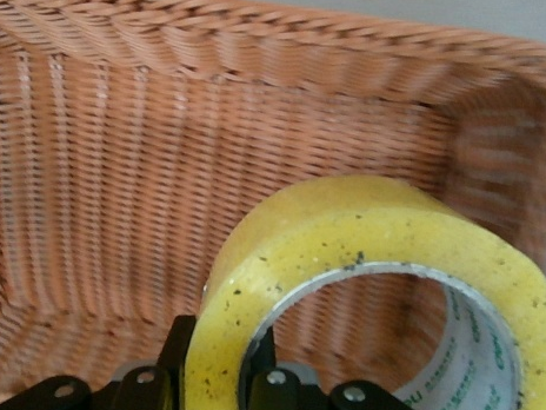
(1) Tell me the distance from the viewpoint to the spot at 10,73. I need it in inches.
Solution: 10.0 in
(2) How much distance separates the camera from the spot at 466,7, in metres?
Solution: 0.248 m
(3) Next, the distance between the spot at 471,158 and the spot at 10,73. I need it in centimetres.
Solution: 26.8 cm
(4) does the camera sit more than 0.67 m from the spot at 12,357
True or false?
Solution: false
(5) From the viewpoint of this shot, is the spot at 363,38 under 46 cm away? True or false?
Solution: true
